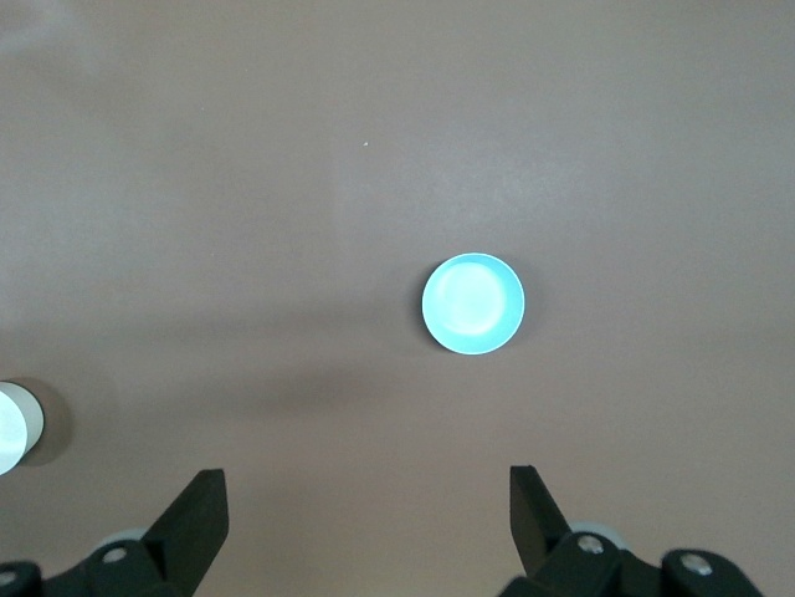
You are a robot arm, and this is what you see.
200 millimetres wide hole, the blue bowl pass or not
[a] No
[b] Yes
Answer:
[b] Yes
